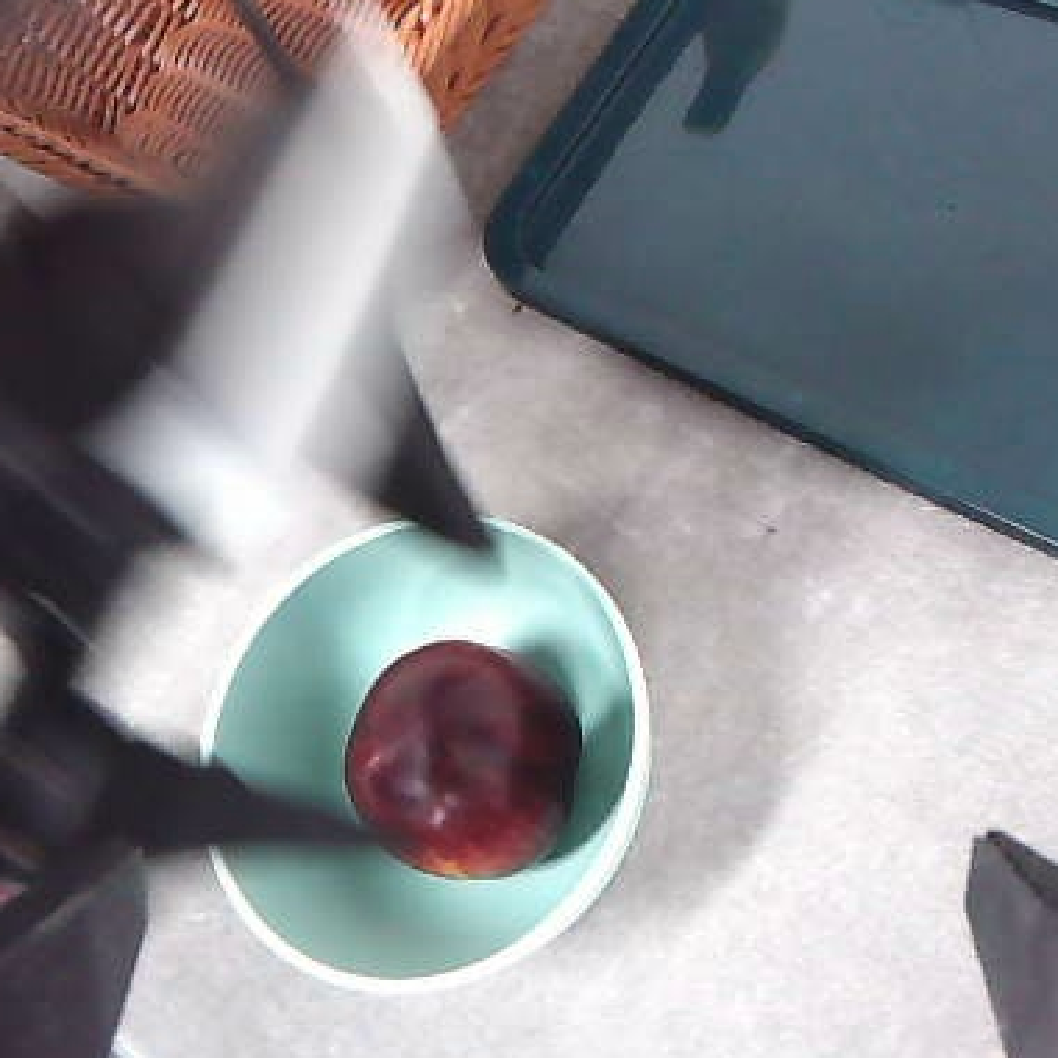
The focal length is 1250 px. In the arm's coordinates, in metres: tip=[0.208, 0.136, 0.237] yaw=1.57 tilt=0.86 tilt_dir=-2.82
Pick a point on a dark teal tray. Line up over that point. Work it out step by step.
Dark teal tray: pixel (981, 246)
Going straight down, the gripper lands at: (860, 1047)
Error right in the picture ~ 0.058 m
Error up in the picture ~ 0.216 m
Picture right, in the arm's axes = (cos(yaw), sin(yaw)) = (cos(1.57), sin(1.57)) = (0.001, 1.000)
Picture up, in the arm's axes = (-sin(yaw), cos(yaw)) = (-1.000, 0.001)
Move = error right * picture right + error up * picture up = 0.058 * (0.001, 1.000) + 0.216 * (-1.000, 0.001) = (-0.216, 0.058) m
Target = tip + move = (0.208, 0.136) + (-0.216, 0.058) = (-0.008, 0.194) m
Distance to move = sqrt((-0.216)**2 + 0.058**2) = 0.224 m
Lined up to begin with (within 0.02 m)? 0.224 >= 0.02, so no
